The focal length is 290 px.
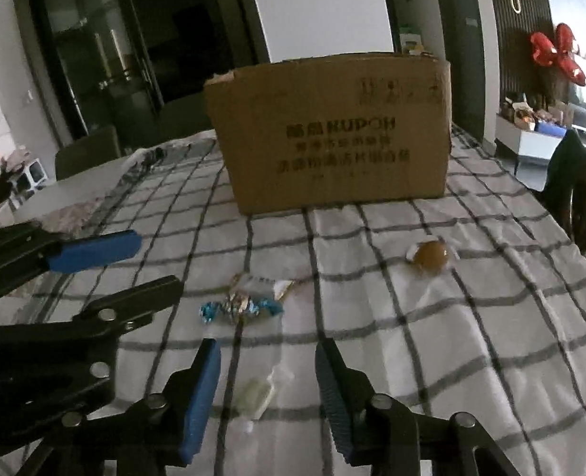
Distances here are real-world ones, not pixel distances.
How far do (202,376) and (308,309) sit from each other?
0.121 metres

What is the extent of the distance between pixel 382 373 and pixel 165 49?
1.787 meters

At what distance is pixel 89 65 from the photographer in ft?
4.169

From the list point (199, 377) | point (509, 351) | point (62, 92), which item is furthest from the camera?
point (62, 92)

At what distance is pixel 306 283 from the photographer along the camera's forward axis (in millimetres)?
221

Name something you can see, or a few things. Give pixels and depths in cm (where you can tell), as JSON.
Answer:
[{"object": "checked tablecloth", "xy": [477, 319], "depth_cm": 16.6}, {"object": "clear packet", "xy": [258, 283]}]

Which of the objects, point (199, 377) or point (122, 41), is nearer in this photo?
point (199, 377)

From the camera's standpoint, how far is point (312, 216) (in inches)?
11.54

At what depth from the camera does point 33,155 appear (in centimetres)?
148.7

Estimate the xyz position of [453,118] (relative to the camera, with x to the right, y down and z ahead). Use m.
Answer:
(1.852, -1.407, 2.806)

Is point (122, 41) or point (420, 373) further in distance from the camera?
point (122, 41)

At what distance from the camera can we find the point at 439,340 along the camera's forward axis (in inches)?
6.36

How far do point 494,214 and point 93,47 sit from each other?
6.738 ft

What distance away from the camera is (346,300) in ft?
0.662

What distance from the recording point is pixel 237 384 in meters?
0.160

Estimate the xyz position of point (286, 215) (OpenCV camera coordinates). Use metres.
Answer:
(-0.006, -0.023, 0.304)

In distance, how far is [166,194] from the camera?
416mm

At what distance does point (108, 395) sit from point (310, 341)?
0.128m
